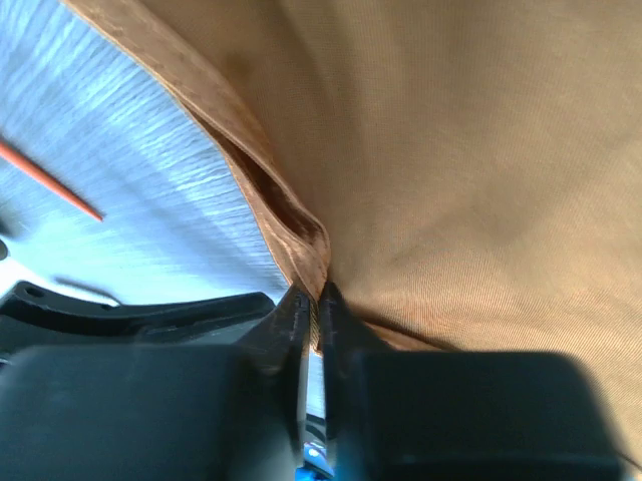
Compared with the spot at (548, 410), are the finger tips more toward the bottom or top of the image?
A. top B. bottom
A.
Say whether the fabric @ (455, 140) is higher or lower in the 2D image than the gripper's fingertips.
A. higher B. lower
A.
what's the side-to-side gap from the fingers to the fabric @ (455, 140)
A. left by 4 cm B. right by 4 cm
B.
